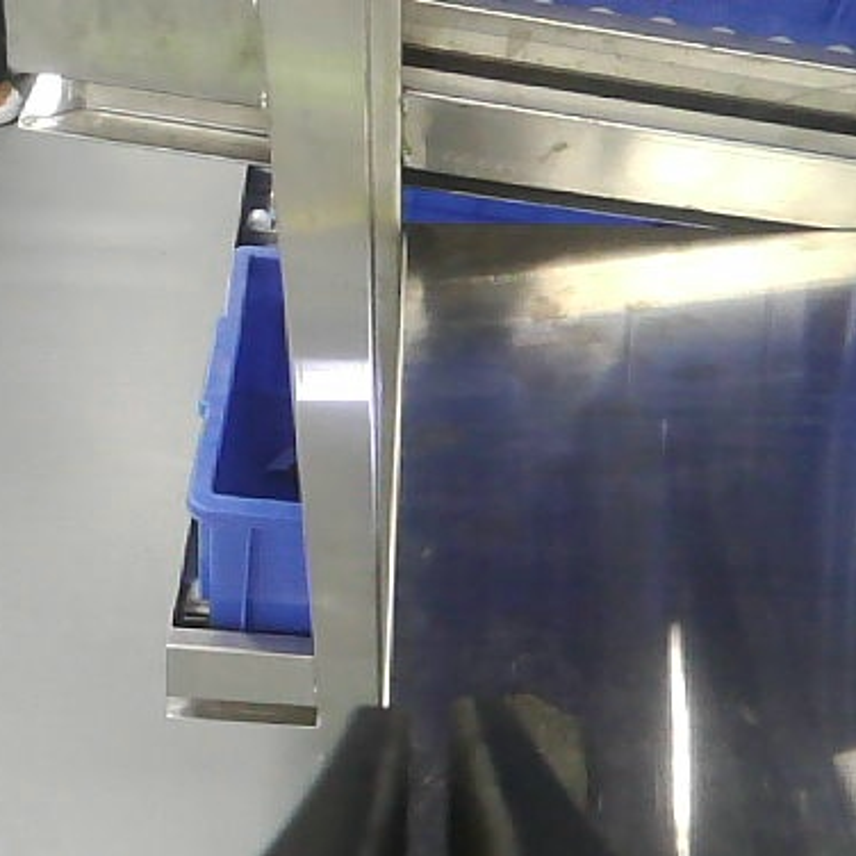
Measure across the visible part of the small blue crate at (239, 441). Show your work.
True size ≈ 28.7 cm
Endpoints: (227, 298), (256, 629)
Size in pixels = √((256 - 227)² + (629 - 298)²) = 332 px
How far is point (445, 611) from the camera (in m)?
0.40
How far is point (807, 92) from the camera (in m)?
0.59
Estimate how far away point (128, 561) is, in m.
1.41
